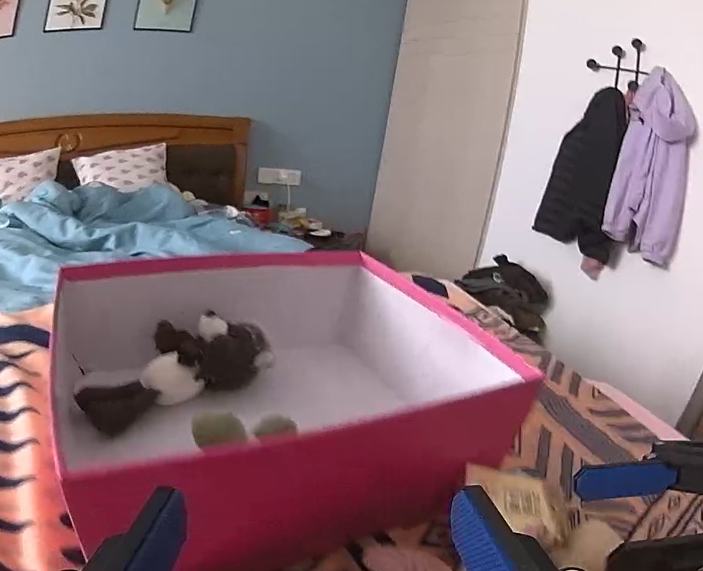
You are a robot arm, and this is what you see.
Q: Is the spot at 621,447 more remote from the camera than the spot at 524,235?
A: nope
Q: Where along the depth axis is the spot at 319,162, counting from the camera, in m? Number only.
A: 2.41
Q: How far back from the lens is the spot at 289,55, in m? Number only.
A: 2.11
